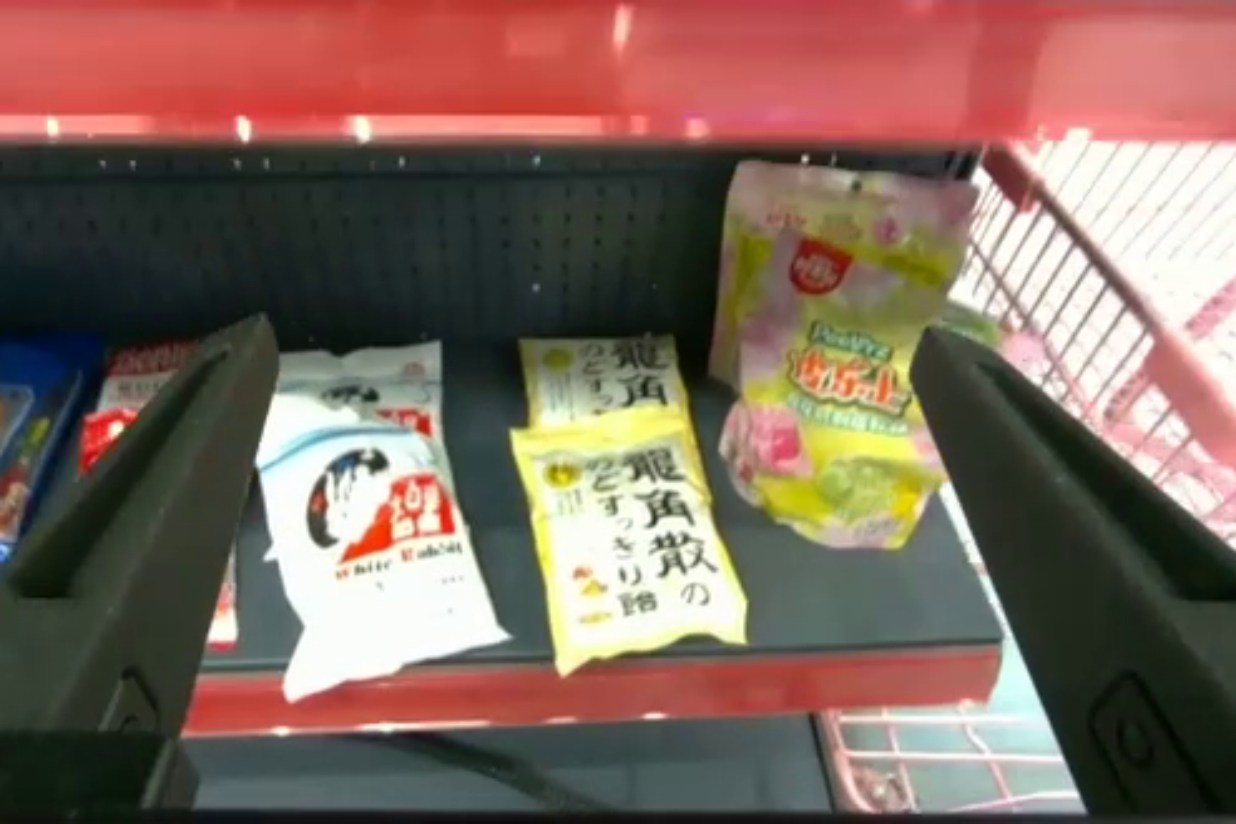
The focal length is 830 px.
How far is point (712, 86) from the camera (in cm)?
22.9
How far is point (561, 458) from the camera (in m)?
0.572
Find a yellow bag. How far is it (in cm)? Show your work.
Pixel: (644, 586)
Opposite edges: (540, 554), (712, 519)
Apparent size = √((712 - 540)² + (554 - 519)²) = 176 px
True size ≈ 11.5 cm
Depth = focal length × true size / apparent size = 830 × 11.5 / 176 = 54.2 cm
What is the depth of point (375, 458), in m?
0.517
